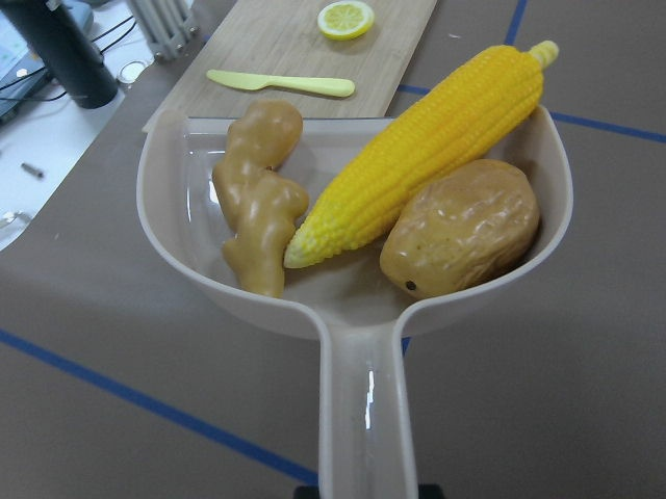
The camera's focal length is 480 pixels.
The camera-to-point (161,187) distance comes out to 9 inches.
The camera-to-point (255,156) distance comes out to 9 inches.
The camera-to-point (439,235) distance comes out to 8 inches.
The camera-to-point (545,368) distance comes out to 15 inches.
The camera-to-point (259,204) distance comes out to 9 inches.
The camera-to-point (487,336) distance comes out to 16 inches.
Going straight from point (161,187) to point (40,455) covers 12 inches.
